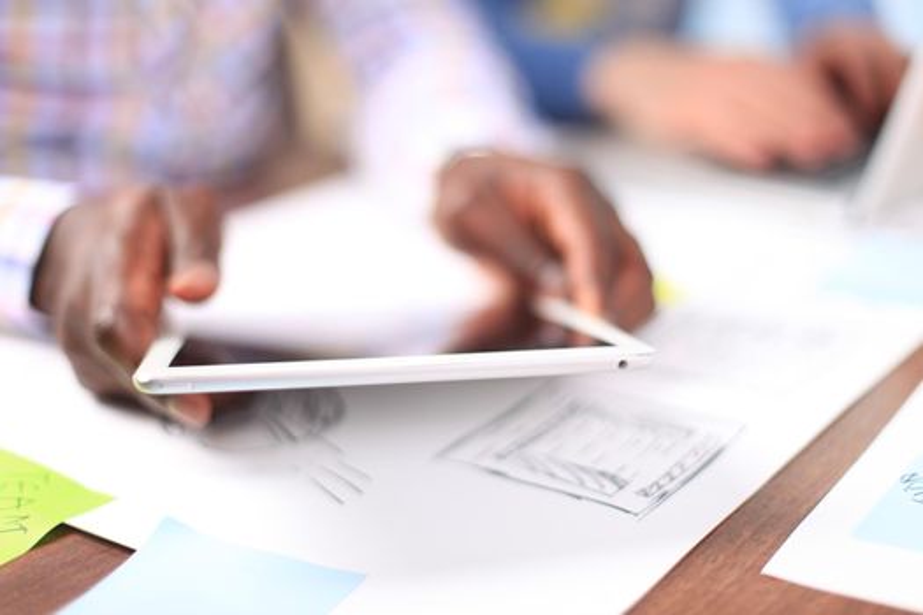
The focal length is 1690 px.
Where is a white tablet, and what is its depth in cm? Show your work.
Position in the image: (398, 366)
Endpoints: (134, 380), (651, 348)
Size in pixels = √((651 − 134)² + (380 − 348)²) = 518 px
Real size ≈ 18.4 cm
Distance = focal length × real size ÷ size in pixels = 1690 × 18.4 ÷ 518 = 60.0 cm
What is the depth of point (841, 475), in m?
0.627
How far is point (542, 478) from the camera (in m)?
0.632
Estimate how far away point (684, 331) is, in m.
0.773
